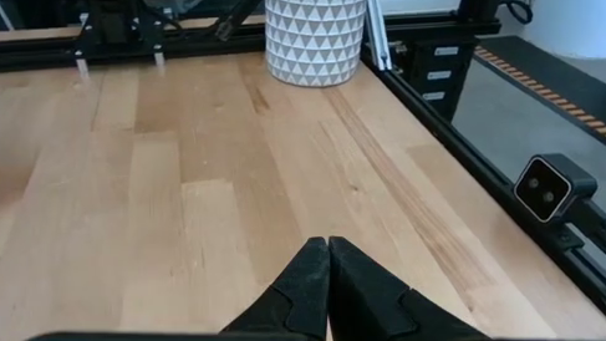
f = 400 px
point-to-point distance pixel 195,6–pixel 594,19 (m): 2.613
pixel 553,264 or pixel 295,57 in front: pixel 553,264
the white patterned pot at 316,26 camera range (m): 0.488
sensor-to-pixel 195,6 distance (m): 0.851
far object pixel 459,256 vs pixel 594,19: pixel 594,19
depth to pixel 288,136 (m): 0.449
